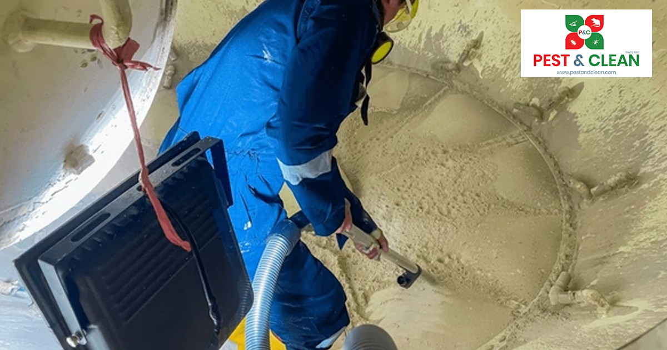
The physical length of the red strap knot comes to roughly 0.46 metres.
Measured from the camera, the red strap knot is 1.73 metres away.
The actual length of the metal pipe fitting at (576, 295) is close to 0.19 metres.
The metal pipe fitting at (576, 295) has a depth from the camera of 2.77 metres.
